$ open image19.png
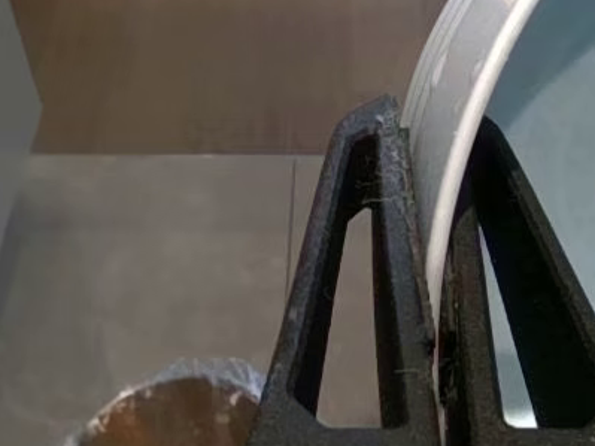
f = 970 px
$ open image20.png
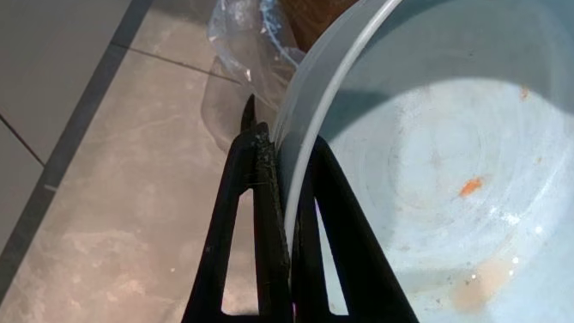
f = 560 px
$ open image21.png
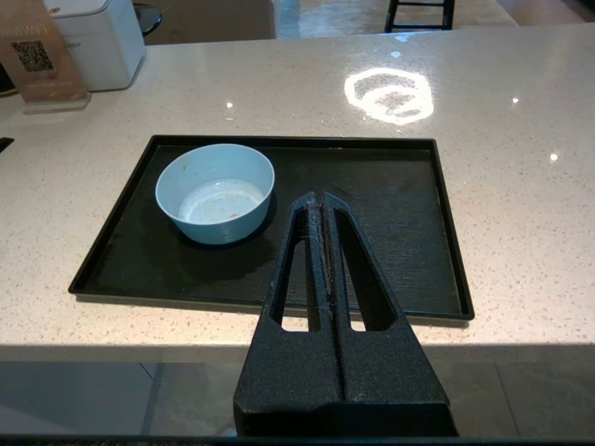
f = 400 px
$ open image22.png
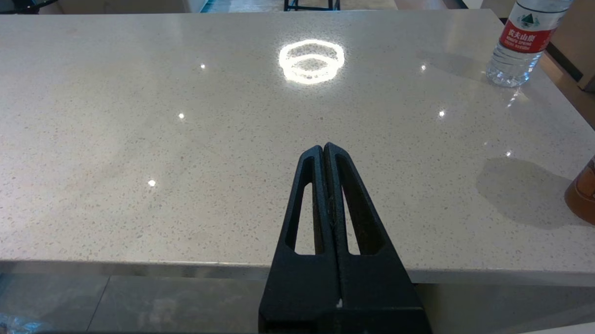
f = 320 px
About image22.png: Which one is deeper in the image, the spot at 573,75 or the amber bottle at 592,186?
the spot at 573,75
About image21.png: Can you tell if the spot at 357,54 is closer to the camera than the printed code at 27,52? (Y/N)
N
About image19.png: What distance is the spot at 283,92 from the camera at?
5.0 ft
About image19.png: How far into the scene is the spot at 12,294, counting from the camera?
4.3 ft
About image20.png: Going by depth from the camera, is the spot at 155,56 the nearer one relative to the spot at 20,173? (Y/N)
N
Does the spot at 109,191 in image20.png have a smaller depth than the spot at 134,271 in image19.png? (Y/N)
Y
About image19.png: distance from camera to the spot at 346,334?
4.0 ft
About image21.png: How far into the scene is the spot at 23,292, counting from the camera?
1.3 ft
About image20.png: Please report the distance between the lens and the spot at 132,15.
2.9 ft
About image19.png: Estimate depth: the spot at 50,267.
4.4 ft
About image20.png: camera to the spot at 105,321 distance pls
2.3 ft
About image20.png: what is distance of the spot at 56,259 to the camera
2.4 ft
